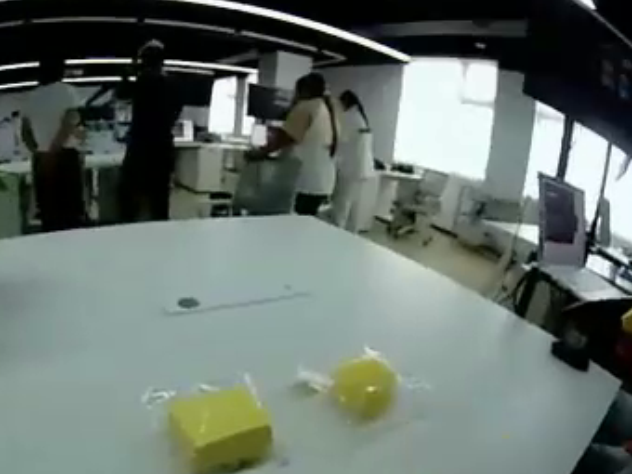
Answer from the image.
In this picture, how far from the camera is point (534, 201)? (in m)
4.348 meters.
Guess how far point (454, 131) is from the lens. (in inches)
206.8 inches.
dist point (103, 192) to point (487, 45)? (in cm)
481.6 centimeters.
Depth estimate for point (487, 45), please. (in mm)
4323 millimeters.
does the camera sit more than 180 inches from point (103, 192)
No.
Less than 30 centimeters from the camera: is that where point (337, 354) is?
No.
